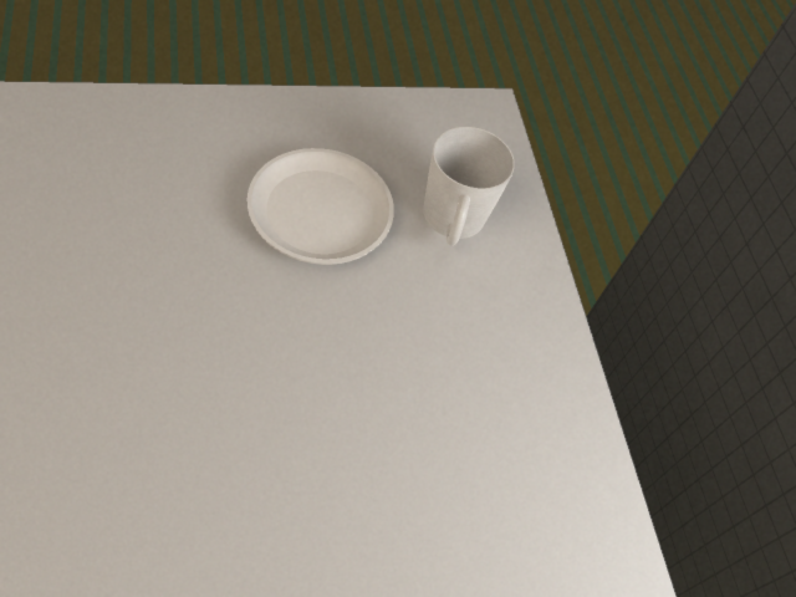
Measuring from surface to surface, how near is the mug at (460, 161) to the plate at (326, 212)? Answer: Roughly 3.0 cm.
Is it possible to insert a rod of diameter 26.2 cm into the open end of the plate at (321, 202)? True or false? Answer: False.
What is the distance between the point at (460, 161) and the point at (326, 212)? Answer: Roughly 13.4 cm.
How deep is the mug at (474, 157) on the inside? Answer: Roughly 7.0 cm.
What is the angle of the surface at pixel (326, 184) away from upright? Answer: Roughly 90°.
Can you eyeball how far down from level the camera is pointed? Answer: Roughly 55°.
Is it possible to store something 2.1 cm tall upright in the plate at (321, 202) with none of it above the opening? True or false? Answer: False.
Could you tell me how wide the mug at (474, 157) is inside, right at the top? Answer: Roughly 7.0 cm.
